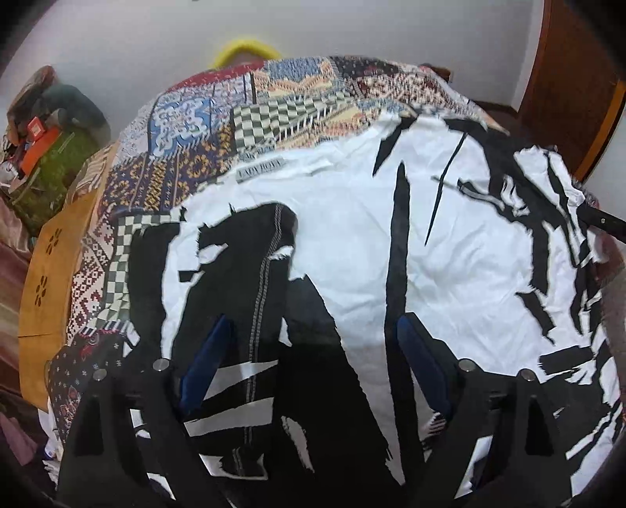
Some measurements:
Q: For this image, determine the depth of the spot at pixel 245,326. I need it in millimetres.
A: 128 millimetres
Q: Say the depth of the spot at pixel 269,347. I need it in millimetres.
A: 121 millimetres
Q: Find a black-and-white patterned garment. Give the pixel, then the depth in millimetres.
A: 352,254, 135 millimetres
